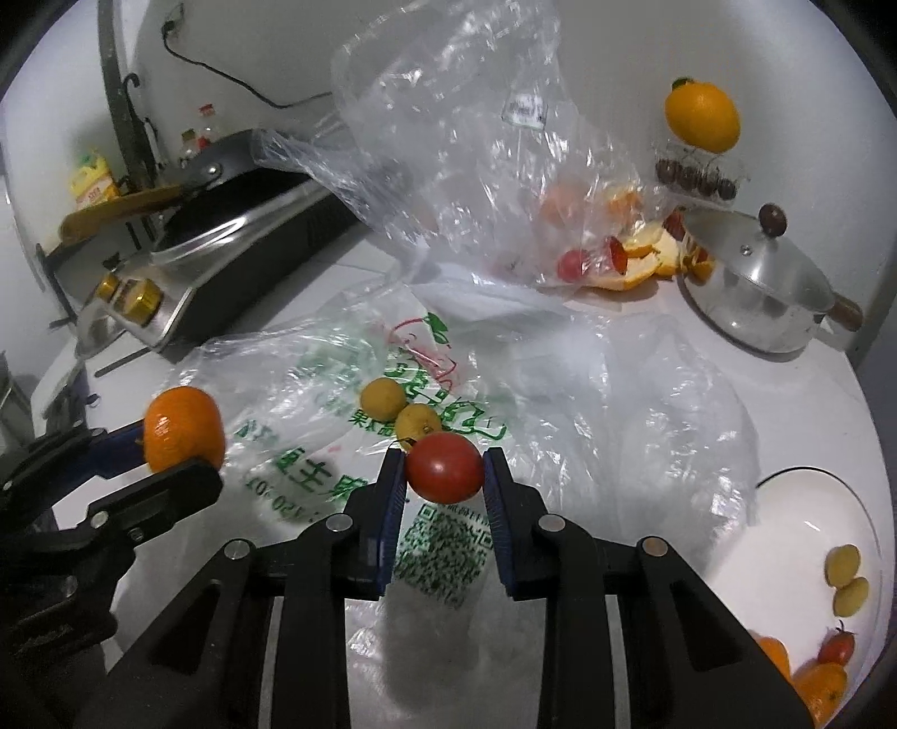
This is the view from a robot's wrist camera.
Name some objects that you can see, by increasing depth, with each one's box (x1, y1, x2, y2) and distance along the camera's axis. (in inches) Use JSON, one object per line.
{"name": "clear plastic bag", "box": [118, 264, 759, 728], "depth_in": 5.7}
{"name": "yellow lemon", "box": [395, 403, 442, 451], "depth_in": 6.9}
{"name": "yellow lemon", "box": [360, 377, 407, 422], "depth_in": 7.5}
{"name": "clear plastic bag", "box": [254, 0, 668, 286], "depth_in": 8.4}
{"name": "black frying pan", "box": [59, 130, 307, 246], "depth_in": 13.0}

